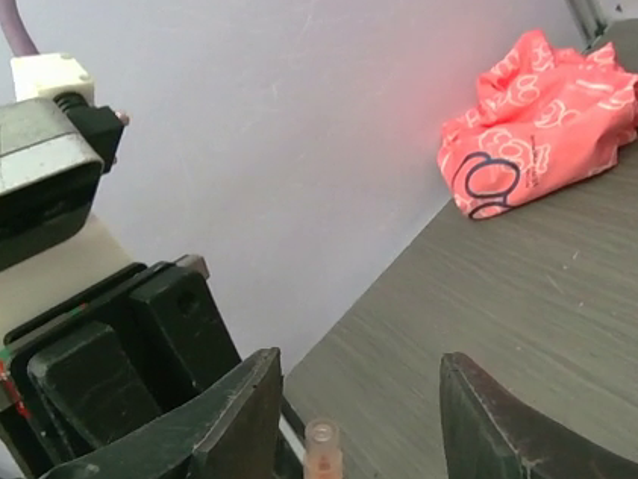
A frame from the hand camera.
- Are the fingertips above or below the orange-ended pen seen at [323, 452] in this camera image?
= above
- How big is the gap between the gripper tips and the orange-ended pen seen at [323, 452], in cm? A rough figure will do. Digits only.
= 2
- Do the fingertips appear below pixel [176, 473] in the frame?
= no
